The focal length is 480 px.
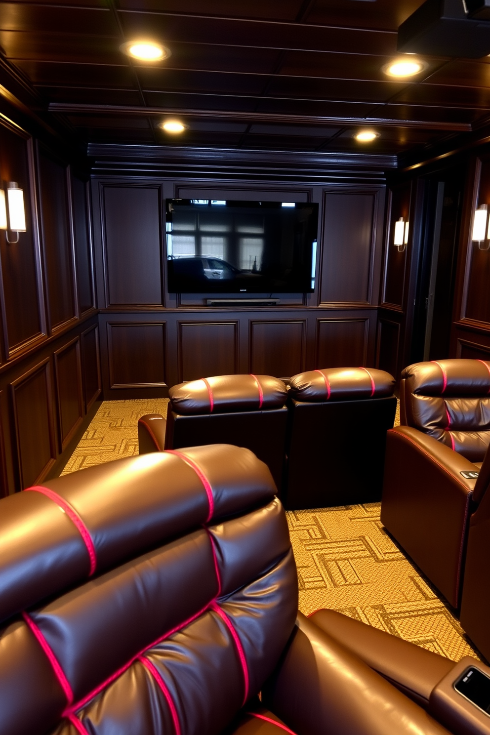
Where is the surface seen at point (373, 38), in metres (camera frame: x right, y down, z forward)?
(0.55, -1.42, 2.08)

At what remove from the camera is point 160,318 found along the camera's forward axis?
4.54 m

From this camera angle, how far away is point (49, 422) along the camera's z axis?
286cm

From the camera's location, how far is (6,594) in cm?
62

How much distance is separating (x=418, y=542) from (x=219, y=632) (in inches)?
55.0

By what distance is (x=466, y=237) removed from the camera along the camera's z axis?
3.52 metres

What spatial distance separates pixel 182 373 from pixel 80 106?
2.42 meters

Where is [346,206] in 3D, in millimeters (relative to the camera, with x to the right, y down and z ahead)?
(991, -1570, 4688)

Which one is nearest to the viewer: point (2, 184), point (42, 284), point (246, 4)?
point (246, 4)

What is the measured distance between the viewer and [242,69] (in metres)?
2.43

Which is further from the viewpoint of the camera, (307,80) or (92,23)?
(307,80)

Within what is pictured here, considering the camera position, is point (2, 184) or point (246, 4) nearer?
point (246, 4)

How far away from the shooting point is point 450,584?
5.74 ft

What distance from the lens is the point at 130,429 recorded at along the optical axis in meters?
3.83

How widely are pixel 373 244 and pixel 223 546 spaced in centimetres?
437

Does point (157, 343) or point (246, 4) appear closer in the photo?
point (246, 4)

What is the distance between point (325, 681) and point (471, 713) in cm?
25

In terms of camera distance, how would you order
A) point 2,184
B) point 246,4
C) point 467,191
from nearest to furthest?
point 246,4
point 2,184
point 467,191

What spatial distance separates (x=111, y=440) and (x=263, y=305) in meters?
1.98

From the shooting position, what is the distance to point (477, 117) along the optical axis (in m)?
3.20

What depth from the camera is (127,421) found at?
13.2 ft

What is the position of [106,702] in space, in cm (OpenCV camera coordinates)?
(-20, 48, 69)

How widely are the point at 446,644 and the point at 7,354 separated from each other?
2121mm
